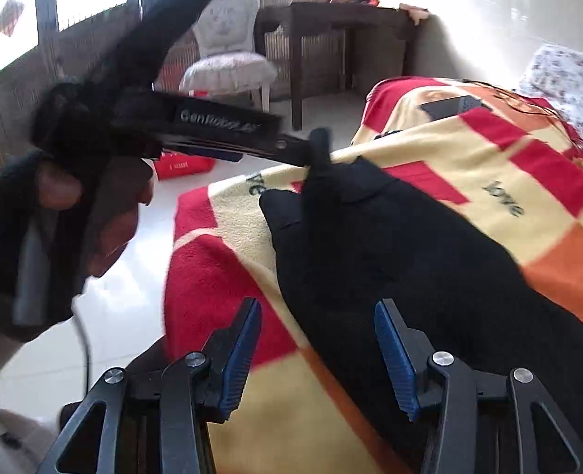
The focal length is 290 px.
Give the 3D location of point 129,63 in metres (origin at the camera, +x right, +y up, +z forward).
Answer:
(-0.075, 0.076, 0.096)

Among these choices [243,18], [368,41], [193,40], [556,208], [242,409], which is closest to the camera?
[242,409]

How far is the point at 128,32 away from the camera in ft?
0.291

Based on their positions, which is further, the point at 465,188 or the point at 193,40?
the point at 193,40

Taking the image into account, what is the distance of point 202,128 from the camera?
0.114 metres

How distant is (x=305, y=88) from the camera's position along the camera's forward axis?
2192mm

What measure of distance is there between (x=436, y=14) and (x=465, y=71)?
0.445m

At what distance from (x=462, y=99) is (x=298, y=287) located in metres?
0.563

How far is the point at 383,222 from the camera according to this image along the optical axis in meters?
0.199

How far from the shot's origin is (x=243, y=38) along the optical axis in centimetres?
156.5

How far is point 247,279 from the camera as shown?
199 mm

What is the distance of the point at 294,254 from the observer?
0.188m

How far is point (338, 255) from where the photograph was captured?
0.598ft

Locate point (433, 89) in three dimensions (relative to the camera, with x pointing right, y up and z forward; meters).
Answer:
(0.328, 0.348, 0.546)

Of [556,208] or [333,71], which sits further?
[333,71]

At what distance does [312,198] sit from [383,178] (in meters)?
0.070

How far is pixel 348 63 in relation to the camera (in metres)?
2.175

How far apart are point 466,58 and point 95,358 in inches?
84.08

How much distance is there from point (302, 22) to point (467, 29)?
0.916 metres

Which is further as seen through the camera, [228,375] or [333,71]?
[333,71]

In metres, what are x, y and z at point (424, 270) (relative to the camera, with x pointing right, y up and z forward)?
(0.083, -0.022, 0.165)

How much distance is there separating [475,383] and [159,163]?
1446mm

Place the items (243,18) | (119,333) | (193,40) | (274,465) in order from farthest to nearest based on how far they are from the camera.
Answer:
(193,40) → (243,18) → (119,333) → (274,465)
